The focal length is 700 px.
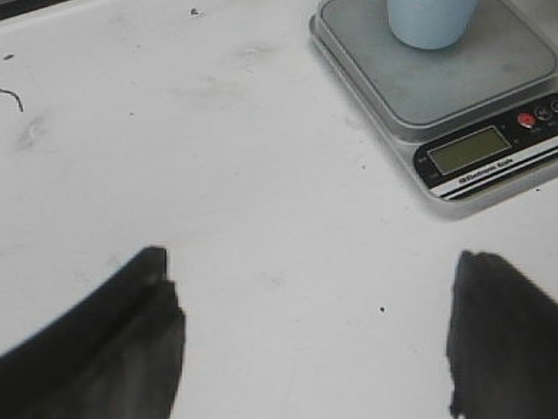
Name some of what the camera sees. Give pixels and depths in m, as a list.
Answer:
- table (152,142): 0.498 m

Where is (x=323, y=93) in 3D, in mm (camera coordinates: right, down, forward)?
(33, -86, 518)

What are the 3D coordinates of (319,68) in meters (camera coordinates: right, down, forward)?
(0.031, -0.109, 0.533)

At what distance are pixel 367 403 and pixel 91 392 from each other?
1.068 ft

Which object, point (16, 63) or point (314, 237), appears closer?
point (314, 237)

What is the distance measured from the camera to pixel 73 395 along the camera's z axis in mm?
79

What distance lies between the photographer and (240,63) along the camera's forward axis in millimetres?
539

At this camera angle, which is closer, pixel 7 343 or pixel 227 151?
pixel 7 343

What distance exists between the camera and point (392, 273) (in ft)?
1.423

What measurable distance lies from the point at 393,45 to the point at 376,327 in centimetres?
20.2

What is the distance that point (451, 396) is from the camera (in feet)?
1.275

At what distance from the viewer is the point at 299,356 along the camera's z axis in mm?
407

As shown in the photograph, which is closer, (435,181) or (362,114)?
(435,181)

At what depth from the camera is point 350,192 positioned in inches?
18.40

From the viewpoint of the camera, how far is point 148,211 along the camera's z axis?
1.529 feet

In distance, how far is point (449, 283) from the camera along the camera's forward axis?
1.400ft

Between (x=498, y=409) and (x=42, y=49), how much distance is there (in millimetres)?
525

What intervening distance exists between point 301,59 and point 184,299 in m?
0.214
